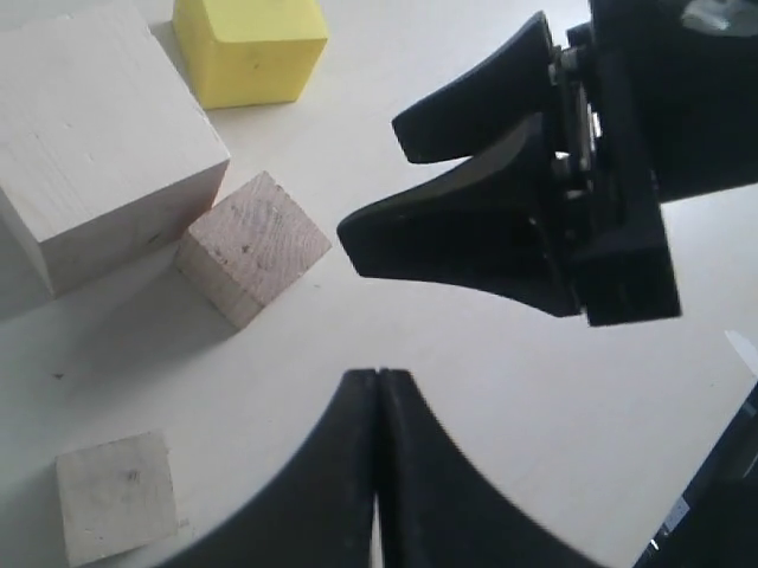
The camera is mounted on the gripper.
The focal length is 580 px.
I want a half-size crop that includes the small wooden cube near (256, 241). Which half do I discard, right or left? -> right
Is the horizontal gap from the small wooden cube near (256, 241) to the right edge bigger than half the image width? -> yes
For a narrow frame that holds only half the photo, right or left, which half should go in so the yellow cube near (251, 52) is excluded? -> right
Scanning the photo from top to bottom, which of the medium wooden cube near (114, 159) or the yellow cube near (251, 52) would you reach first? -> the yellow cube
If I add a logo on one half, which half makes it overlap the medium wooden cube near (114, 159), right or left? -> left
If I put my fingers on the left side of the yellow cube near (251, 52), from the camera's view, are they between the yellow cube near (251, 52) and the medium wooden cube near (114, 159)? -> yes
